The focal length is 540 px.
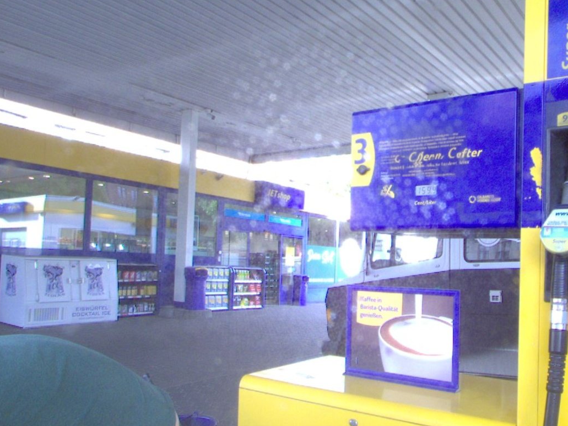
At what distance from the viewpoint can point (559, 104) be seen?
1.11m

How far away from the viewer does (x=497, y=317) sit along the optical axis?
16.6 feet

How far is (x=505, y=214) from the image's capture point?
136 cm

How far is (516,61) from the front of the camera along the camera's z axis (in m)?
1.17

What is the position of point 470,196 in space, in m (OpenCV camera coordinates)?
(0.45, -0.04, 1.21)

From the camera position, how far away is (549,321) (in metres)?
4.75

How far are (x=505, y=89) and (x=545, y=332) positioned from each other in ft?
13.9

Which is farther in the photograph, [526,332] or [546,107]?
[526,332]

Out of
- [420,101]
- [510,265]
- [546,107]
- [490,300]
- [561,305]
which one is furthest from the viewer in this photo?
[490,300]

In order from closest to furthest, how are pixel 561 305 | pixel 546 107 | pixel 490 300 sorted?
pixel 546 107 < pixel 561 305 < pixel 490 300

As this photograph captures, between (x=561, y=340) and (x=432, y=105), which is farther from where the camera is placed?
(x=561, y=340)

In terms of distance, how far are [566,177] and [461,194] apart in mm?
292

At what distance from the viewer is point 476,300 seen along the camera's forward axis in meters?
5.18

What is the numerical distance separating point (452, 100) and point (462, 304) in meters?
4.44

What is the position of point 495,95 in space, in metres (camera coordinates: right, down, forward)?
(0.51, -0.26, 1.22)

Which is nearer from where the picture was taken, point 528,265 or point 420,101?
point 528,265

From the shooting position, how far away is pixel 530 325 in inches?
190

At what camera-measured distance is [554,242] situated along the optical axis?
3.82 feet

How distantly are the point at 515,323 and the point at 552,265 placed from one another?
414 centimetres

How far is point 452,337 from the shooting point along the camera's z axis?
210 inches

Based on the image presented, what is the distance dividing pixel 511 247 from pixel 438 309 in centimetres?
436

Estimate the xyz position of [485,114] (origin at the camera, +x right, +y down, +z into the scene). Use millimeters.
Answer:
(492, -222, 1238)

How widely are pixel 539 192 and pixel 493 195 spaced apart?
0.80 feet
